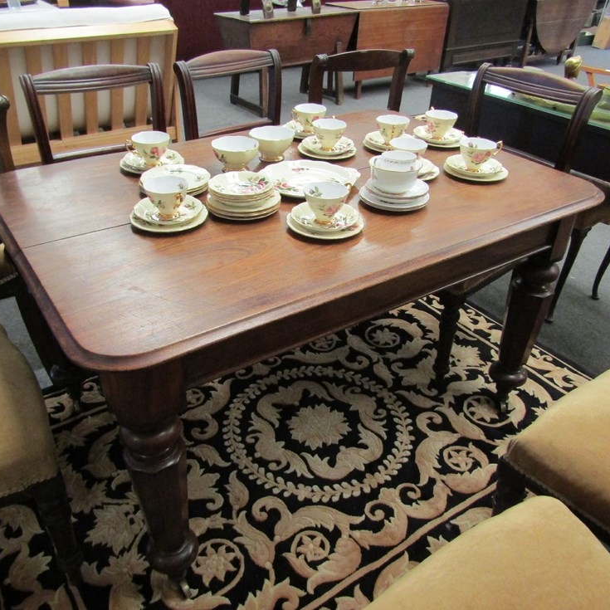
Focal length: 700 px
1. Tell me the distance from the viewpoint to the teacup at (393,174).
Estimated at 165 cm.
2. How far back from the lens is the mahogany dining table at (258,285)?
Around 140 cm.
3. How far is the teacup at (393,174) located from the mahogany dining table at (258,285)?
My estimate is 48 cm.
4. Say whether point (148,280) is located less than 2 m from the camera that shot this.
yes
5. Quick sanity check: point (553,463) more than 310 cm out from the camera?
no
